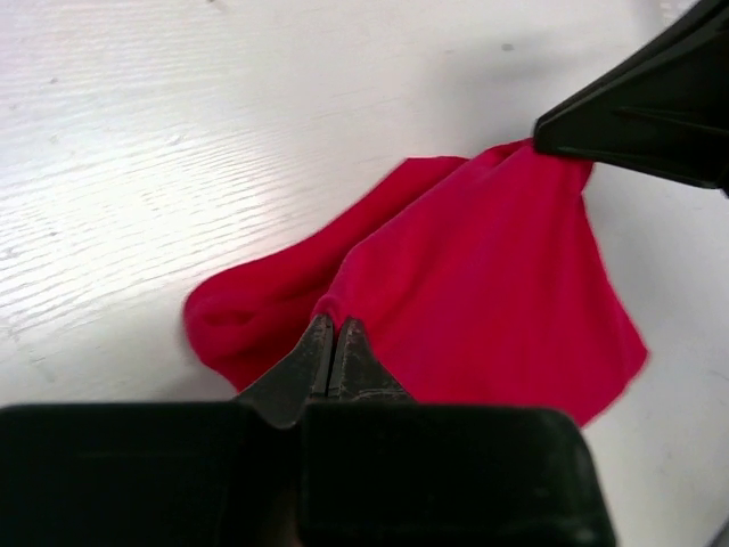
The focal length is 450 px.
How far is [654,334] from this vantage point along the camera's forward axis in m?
0.395

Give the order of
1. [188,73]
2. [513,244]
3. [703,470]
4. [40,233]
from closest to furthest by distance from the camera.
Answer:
[40,233]
[188,73]
[513,244]
[703,470]

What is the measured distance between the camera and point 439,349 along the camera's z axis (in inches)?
9.69

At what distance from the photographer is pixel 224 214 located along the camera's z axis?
9.01 inches

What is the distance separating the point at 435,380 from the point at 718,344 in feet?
1.232

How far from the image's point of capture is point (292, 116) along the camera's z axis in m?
0.248

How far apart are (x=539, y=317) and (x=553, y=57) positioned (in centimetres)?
21.7

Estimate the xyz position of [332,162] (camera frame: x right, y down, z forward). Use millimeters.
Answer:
(-14, -67, 258)

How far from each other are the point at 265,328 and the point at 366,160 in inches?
4.65

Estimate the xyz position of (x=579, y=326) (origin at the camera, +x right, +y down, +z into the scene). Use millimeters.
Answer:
(141, 31, 281)

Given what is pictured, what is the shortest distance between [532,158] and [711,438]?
388 mm

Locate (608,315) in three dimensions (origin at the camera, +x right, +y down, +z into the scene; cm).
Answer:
(16.1, 2.4, 28.3)

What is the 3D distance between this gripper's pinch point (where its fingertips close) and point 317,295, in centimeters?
9.1

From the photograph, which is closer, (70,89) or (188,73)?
(70,89)

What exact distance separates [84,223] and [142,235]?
0.024m

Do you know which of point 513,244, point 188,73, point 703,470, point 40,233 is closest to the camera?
point 40,233

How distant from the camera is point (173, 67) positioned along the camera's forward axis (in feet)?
0.723

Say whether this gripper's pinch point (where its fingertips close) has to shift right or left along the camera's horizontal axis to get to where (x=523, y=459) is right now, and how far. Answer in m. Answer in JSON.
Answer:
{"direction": "right", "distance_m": 0.017}

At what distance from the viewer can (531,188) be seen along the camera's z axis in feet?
0.788

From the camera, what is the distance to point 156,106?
0.709 ft

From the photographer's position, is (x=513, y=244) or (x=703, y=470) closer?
(x=513, y=244)

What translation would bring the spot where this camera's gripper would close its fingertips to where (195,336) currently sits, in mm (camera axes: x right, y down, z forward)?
(-70, 11, 60)

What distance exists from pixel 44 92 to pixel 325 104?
5.36 inches

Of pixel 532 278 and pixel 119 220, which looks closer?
pixel 119 220

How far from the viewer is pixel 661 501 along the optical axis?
0.389 meters

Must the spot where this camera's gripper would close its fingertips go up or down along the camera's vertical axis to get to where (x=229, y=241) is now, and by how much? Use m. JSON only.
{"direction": "up", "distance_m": 0.036}

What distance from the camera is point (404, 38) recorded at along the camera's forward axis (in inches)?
11.23
